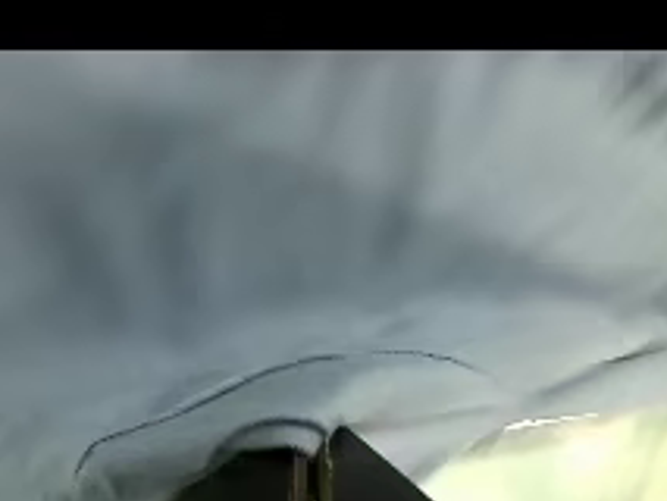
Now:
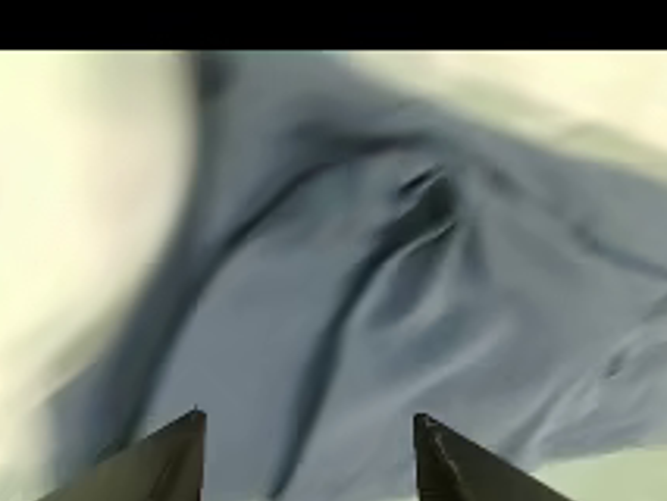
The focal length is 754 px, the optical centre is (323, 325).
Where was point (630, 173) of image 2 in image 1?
out of view
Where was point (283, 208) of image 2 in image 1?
out of view
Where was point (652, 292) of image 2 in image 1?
out of view
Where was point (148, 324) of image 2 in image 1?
out of view
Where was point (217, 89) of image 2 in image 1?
out of view
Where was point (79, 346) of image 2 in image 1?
out of view
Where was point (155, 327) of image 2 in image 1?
out of view
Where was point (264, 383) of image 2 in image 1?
out of view
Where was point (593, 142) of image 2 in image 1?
out of view
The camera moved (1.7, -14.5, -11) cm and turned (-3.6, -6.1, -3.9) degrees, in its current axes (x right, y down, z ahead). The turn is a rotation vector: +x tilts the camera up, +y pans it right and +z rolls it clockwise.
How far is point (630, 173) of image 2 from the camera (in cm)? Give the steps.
Match in image 1: out of view, so can't triangulate
Depth by eye ≈ 35.0 cm
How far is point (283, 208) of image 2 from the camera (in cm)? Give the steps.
Match in image 1: out of view, so can't triangulate
Depth by eye ≈ 25.0 cm
